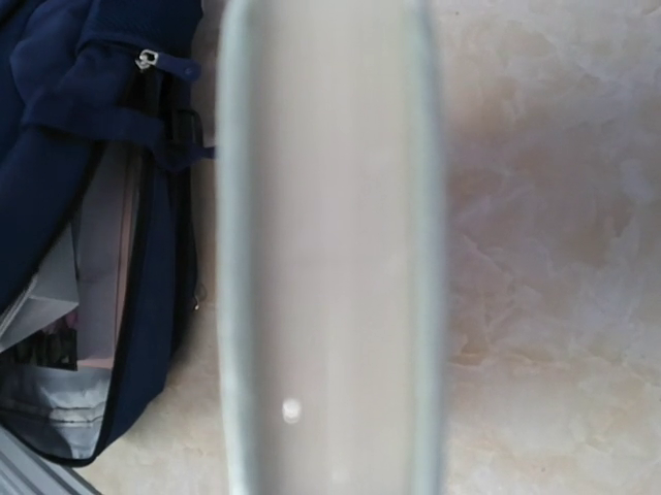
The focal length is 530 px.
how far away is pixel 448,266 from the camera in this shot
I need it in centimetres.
Around 29.3 centimetres.

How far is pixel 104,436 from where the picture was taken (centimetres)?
Around 31.9 centimetres.

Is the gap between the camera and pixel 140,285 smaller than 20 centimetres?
No.

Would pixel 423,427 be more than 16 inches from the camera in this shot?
No.

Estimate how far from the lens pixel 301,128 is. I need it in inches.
Around 13.6 inches.

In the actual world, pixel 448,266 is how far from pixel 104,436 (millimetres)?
Around 244 millimetres.

